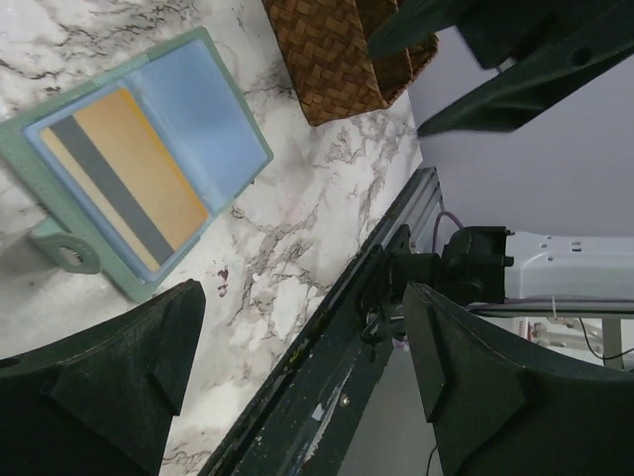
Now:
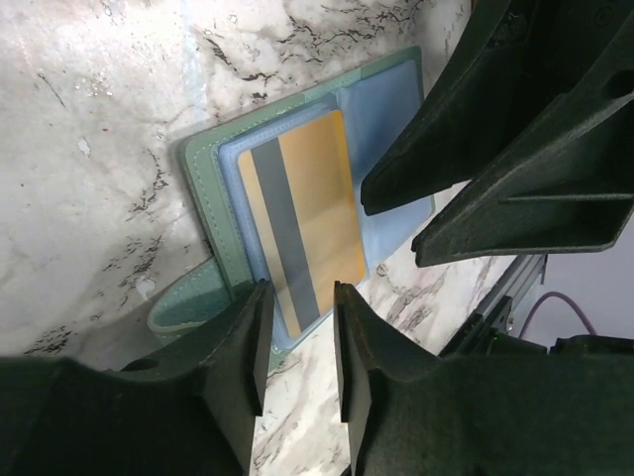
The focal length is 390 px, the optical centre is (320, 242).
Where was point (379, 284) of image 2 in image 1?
[239, 224]
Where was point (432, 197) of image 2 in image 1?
[269, 146]
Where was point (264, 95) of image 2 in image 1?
[57, 88]
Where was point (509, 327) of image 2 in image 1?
[413, 250]
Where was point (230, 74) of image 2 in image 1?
[17, 77]
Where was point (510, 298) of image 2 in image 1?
[407, 226]
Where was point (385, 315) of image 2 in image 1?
[257, 251]
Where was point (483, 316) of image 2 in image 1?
[382, 245]
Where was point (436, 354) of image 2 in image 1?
[332, 282]
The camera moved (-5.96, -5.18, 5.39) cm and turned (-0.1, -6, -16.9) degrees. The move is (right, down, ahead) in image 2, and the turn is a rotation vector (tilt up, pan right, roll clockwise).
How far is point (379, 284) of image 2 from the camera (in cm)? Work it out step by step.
Same point in image 1: (239, 224)
Lens distortion: small
Corrected for the turn = (239, 224) rotated by (0.1, 6, 16.9) degrees = (289, 207)
Disparity in x = 289 - 379 = -90 px
Pixels from centre = 289 - 320 = -31 px
Depth = (focal length × move right - pixels from centre × move ahead) / disparity = (390 × (-5.96) - (-31) × 5.39) / (-90) = (-2324.4 - (-167.09)) / (-90) = -2157.31 / (-90) = 24.0 cm
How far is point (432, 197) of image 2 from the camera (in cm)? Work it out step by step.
Same point in image 1: (269, 146)
Lens distortion: small
Corrected for the turn = (269, 146) rotated by (0.1, 6, 16.9) degrees = (340, 141)
Disparity in x = 340 - 432 = -92 px
Pixels from centre = 340 - 320 = 20 px
Depth = (focal length × move right - pixels from centre × move ahead) / disparity = (390 × (-5.96) - 20 × 5.39) / (-92) = (-2324.4 - 107.8) / (-92) = -2432.2 / (-92) = 26.4 cm
